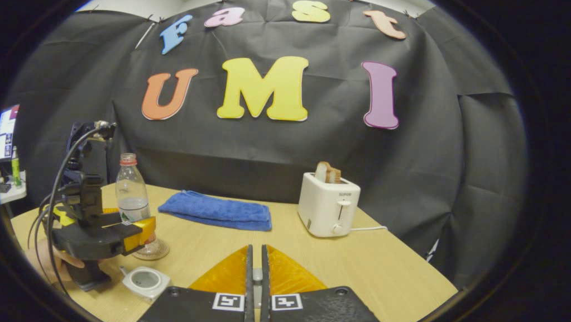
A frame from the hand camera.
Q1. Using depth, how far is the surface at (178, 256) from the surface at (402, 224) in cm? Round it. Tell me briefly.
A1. approx 81 cm

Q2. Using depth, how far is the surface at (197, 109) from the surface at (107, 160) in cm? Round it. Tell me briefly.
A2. approx 68 cm

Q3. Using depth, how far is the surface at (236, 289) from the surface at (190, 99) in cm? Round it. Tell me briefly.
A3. approx 82 cm

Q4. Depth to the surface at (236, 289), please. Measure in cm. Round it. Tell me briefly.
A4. Depth: 7 cm.

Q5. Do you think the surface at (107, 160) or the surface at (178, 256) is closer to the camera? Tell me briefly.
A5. The surface at (178, 256), I think.

